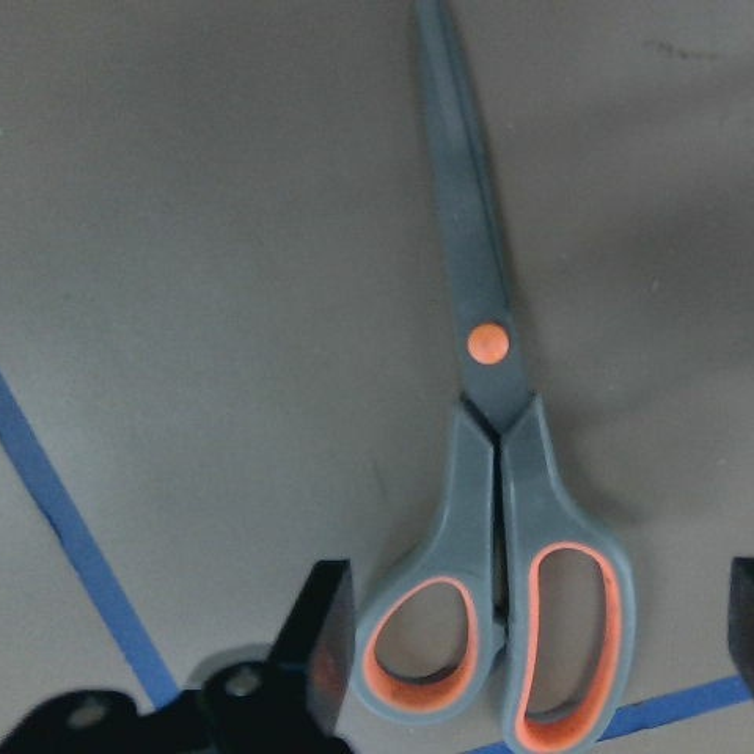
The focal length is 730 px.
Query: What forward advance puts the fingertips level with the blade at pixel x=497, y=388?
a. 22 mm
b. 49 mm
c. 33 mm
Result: c
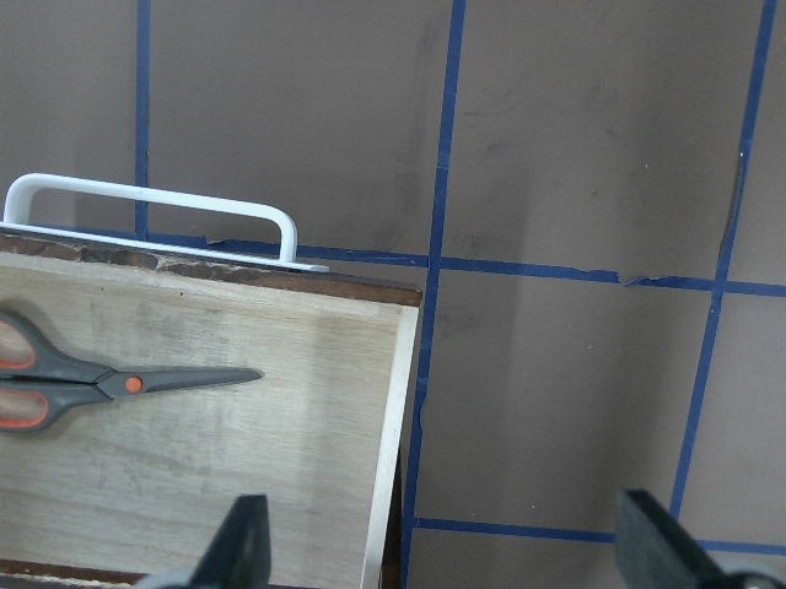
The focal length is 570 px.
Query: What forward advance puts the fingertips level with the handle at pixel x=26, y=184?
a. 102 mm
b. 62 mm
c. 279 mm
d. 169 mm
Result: d
